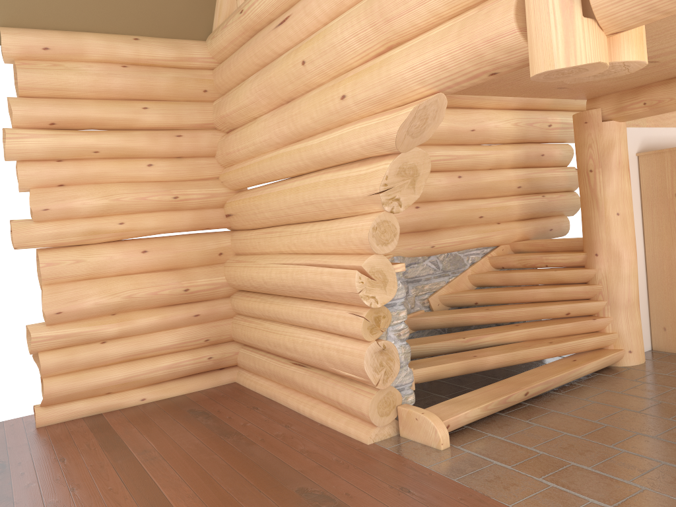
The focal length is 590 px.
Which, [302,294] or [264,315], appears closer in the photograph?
[302,294]

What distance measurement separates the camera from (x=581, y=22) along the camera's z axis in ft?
9.67

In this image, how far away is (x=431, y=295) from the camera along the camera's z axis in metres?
7.08

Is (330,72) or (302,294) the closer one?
(330,72)

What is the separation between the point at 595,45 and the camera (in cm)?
296

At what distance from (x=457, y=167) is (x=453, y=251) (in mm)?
1045

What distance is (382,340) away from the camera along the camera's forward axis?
16.6 feet

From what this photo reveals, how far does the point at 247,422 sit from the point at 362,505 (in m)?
2.26

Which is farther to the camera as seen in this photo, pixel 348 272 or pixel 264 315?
pixel 264 315

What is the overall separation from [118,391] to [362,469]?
369 centimetres

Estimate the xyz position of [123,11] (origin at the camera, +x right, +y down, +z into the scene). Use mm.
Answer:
(-2483, -2804, 6785)

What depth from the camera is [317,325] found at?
5.68 m

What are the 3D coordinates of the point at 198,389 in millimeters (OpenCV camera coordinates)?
(-1758, 1708, 7369)

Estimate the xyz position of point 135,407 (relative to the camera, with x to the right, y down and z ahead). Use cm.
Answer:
(-238, 182, 689)

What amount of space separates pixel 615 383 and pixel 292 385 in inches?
132

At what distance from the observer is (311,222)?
235 inches

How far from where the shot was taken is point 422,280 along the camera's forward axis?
23.1ft

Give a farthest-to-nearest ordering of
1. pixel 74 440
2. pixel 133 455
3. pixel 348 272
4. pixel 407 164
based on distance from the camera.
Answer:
1. pixel 74 440
2. pixel 133 455
3. pixel 348 272
4. pixel 407 164

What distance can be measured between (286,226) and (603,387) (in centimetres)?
368

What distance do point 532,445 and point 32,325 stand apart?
531cm

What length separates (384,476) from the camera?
4391mm

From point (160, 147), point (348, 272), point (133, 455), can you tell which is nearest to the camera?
point (348, 272)

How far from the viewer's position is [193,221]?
7.40m
